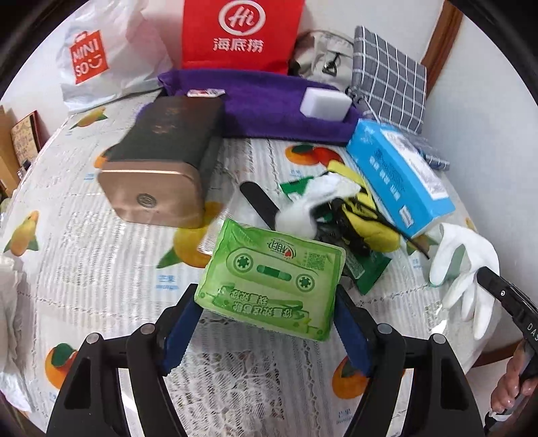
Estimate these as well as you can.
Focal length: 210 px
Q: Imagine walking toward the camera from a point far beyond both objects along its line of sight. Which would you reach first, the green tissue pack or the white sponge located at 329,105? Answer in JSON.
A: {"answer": "the white sponge"}
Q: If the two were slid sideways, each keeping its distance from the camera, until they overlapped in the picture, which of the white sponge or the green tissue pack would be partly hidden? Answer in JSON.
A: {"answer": "the white sponge"}
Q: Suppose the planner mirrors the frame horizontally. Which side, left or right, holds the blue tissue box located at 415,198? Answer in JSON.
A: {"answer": "left"}
